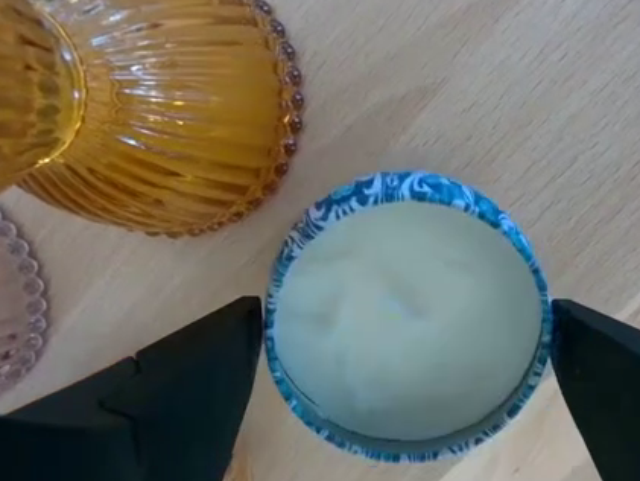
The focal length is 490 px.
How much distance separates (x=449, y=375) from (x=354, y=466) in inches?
3.19

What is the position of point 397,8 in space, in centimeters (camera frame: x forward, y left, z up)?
(12.8, -2.1, 6.1)

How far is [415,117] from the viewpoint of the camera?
133 mm

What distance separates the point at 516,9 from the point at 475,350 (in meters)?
0.091

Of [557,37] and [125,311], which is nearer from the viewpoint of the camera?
[557,37]

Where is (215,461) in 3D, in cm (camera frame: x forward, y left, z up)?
(8.5, 1.8, -3.7)

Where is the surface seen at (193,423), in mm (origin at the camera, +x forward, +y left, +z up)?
(76, 19, -27)

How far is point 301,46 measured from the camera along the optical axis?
0.131m

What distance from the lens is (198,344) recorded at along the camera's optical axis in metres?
0.081

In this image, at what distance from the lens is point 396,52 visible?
130mm

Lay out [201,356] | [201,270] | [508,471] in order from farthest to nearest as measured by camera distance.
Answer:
[508,471]
[201,270]
[201,356]

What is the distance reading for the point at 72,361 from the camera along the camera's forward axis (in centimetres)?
15.3

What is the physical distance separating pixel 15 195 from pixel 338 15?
0.337ft

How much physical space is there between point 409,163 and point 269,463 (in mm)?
103

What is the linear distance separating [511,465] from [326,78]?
264 millimetres

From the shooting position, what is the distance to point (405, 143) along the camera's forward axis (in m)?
0.135

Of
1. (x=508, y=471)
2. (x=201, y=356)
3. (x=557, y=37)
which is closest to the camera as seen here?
(x=201, y=356)

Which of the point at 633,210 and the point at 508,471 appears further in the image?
the point at 508,471

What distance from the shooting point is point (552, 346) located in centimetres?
10.0

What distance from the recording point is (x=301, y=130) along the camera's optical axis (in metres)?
0.136

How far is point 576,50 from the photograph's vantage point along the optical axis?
12.5 centimetres

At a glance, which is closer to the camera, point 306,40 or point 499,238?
point 499,238

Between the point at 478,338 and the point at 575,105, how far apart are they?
77 millimetres
